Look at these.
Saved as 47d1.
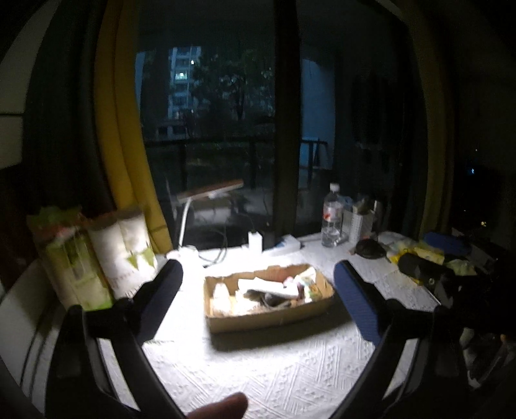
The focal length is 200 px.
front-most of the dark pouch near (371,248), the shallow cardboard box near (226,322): the shallow cardboard box
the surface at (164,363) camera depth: 0.24 metres
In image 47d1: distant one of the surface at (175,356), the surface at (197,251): the surface at (197,251)
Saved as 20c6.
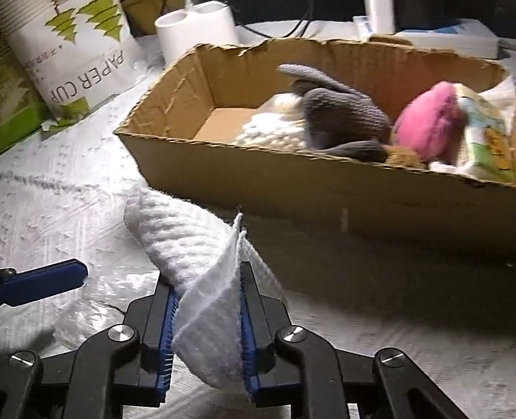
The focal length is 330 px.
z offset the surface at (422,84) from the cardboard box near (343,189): 0.06 metres
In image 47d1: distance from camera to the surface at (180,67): 0.50 metres
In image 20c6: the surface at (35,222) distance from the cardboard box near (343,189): 0.26 metres
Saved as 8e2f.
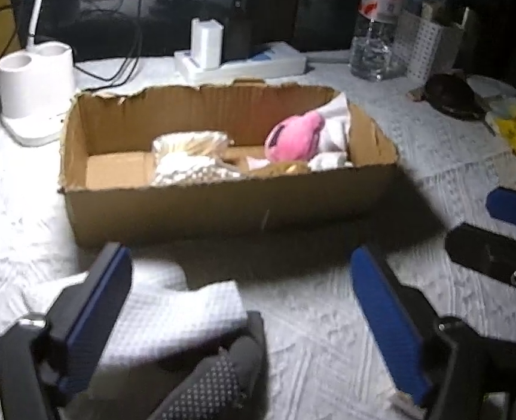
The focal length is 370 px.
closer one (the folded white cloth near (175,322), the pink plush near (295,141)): the folded white cloth
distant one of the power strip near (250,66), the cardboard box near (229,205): the power strip
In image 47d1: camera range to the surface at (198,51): 0.50 metres
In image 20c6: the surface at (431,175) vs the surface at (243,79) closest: the surface at (431,175)
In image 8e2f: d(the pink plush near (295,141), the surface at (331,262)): 0.10 metres
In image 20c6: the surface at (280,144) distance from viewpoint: 0.20 metres
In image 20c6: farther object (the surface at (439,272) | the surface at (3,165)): the surface at (3,165)
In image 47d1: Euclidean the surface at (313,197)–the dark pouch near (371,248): 0.33 metres
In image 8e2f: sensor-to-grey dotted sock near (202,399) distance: 0.17 metres
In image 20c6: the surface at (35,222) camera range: 0.24 metres
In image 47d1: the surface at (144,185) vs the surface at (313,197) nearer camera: the surface at (144,185)
